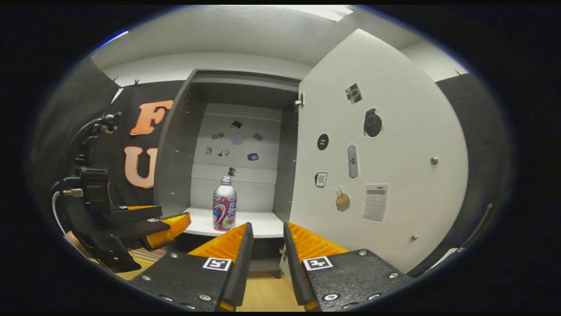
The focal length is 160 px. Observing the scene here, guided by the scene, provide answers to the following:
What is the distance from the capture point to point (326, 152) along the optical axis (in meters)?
0.297

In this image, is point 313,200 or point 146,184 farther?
point 146,184

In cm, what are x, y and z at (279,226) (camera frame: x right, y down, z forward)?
(0.1, 27.1, 50.7)

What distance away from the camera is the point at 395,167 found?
0.465 feet

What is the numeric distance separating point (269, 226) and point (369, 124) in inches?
18.75

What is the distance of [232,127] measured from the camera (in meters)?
0.716

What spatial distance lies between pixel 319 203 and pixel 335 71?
0.306m

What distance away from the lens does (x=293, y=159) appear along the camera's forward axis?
52.5cm

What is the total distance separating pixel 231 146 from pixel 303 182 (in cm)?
44.3

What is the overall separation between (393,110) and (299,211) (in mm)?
327

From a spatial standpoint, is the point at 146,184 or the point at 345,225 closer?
the point at 345,225

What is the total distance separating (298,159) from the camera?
1.443 feet

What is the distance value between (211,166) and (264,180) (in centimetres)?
25.4

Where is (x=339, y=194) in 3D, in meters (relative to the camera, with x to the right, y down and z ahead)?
(0.095, 0.065, 0.236)

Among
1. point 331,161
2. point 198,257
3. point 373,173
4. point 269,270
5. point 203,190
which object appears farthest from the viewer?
point 203,190

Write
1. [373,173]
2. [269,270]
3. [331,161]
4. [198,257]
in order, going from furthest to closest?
1. [269,270]
2. [331,161]
3. [373,173]
4. [198,257]

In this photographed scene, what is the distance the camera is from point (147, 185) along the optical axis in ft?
2.285

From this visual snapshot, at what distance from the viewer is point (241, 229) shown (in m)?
0.127

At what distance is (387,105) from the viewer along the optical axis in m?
0.155

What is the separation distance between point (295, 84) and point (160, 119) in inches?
33.68

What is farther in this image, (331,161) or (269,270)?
(269,270)

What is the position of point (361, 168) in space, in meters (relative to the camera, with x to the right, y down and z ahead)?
(0.111, 0.016, 0.198)

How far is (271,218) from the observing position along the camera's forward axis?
1.971 ft
